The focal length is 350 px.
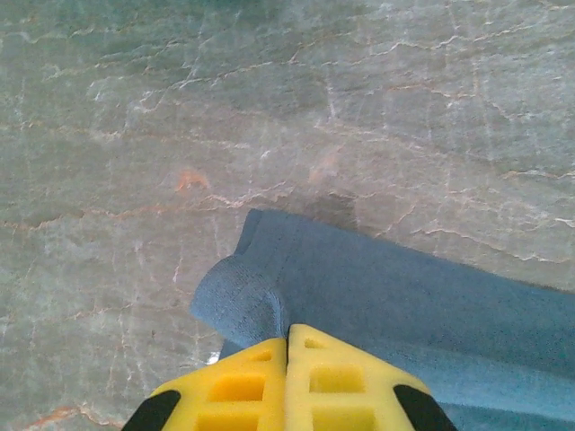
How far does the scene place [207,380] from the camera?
6.8 centimetres

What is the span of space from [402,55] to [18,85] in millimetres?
226

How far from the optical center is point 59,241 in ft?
0.693

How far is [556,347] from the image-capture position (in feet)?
0.561

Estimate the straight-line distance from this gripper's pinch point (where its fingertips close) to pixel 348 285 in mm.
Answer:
98

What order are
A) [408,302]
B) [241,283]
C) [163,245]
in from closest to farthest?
[241,283]
[408,302]
[163,245]

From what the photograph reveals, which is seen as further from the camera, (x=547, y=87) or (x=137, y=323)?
(x=137, y=323)

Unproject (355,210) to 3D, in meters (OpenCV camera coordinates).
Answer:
(0.038, -0.003, 0.188)

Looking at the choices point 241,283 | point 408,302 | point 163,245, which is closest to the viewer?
point 241,283

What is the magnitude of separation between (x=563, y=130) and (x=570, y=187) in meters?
0.028

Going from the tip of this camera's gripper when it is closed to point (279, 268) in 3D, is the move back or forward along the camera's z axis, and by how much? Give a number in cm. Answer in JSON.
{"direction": "forward", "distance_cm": 9.5}

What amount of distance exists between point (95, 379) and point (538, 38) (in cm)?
30.6

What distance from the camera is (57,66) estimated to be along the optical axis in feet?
0.688

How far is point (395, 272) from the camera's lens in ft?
0.603

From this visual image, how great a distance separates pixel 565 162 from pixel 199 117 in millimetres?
192

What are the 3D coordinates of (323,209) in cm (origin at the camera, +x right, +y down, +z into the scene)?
(2.2, -0.4, 19.1)

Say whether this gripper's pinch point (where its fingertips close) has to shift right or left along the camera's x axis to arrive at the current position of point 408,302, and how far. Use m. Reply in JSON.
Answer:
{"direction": "right", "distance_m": 0.063}

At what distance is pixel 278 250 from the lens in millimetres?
190

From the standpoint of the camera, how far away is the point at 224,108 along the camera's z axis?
197mm

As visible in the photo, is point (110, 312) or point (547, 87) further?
point (110, 312)

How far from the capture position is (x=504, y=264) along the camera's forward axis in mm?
179

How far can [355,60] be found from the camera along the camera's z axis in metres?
0.187

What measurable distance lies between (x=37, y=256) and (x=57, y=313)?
0.122 feet

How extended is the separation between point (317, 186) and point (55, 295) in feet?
0.560

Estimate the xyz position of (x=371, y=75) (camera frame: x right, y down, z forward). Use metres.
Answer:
(0.047, -0.074, 0.186)

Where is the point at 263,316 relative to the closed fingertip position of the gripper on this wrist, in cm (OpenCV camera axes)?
(-0.9, 0.7, 5.3)

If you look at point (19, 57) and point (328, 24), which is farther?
point (19, 57)
